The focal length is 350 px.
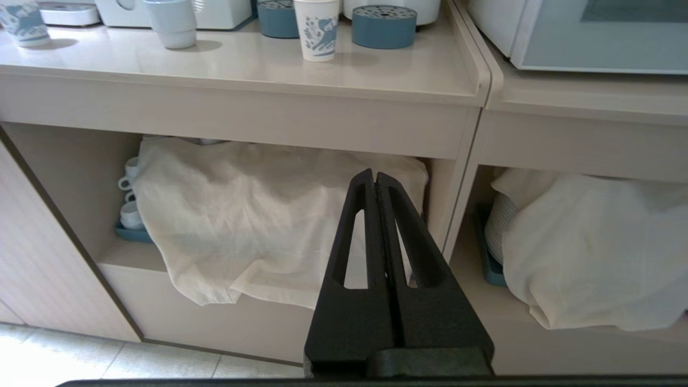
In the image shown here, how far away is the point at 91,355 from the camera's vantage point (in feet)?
3.58

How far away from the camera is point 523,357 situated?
0.85 meters

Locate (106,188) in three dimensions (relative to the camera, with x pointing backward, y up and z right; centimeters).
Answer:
(-87.8, 1.7, -60.1)

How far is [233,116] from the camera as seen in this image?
1.802 ft

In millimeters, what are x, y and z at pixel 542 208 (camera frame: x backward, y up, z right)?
(-687, -26, 382)

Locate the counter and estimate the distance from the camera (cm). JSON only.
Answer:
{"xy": [242, 64], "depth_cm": 56.3}

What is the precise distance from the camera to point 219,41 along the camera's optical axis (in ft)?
2.16

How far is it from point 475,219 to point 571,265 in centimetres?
27.5

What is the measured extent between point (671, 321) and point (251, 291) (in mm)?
914

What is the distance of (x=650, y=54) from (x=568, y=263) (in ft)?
1.37

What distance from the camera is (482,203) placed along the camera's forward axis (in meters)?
0.98

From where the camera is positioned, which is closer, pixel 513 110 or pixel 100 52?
pixel 513 110

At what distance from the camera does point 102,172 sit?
2.831 feet

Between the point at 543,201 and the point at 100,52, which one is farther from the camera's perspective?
the point at 543,201

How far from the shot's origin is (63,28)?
2.356 ft

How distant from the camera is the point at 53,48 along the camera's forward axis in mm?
614

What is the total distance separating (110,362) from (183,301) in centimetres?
41.6
